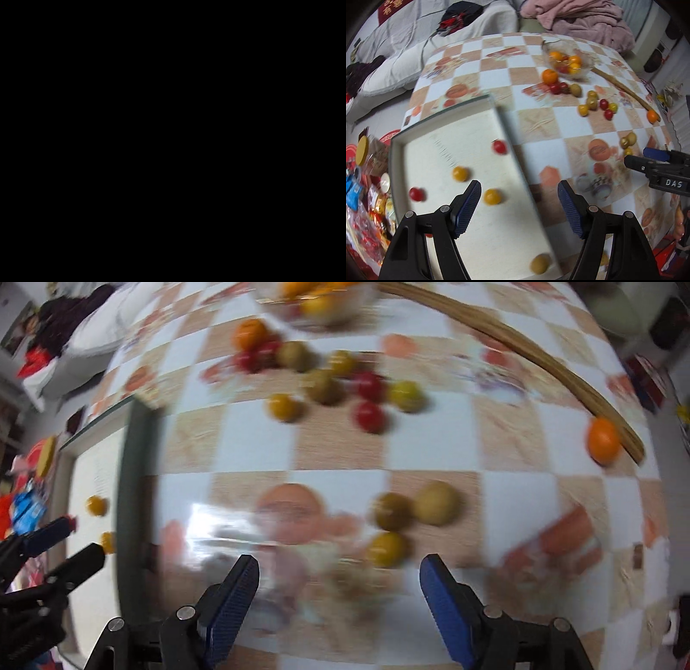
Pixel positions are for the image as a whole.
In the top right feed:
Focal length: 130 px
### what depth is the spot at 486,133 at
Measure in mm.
204 mm

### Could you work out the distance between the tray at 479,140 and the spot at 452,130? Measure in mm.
54 mm

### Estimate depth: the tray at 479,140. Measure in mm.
198 mm

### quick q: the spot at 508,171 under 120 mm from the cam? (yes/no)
no

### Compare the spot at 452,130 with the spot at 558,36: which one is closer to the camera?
the spot at 452,130

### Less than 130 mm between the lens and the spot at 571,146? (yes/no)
no

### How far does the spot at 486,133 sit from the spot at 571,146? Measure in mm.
138 mm

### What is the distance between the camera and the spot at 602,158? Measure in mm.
197 mm

